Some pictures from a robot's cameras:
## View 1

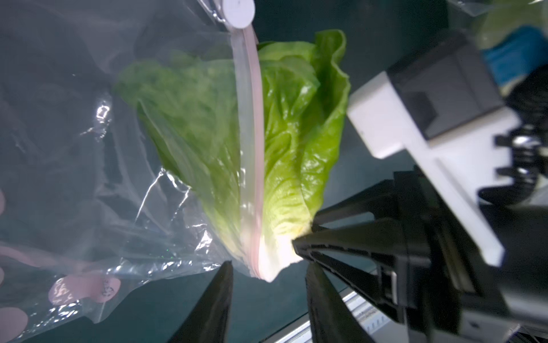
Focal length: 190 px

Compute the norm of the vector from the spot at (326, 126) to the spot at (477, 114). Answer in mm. About 53 millimeters
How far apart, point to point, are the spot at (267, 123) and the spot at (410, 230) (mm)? About 96 millimeters
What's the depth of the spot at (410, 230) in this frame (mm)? About 106 millimeters
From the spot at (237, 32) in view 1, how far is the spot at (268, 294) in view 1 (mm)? About 275 millimeters
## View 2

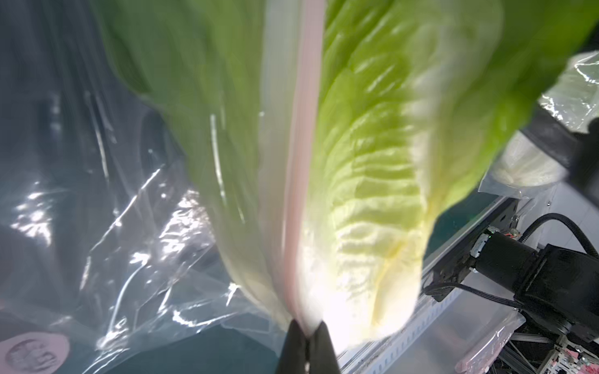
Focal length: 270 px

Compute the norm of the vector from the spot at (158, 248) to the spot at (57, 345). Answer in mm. About 63 millimeters
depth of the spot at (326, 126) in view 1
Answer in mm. About 93 millimeters
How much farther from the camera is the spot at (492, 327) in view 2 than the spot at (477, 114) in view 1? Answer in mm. 593 millimeters
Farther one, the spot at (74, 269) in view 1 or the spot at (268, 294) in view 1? The spot at (268, 294) in view 1
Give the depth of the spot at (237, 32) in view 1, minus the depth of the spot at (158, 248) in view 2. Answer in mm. -65 millimeters
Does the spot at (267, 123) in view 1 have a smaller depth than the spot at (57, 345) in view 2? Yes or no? Yes
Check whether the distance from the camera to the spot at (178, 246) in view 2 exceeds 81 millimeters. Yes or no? Yes
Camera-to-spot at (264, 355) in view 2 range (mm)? About 233 millimeters
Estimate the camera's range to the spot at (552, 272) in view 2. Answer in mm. About 318 millimeters
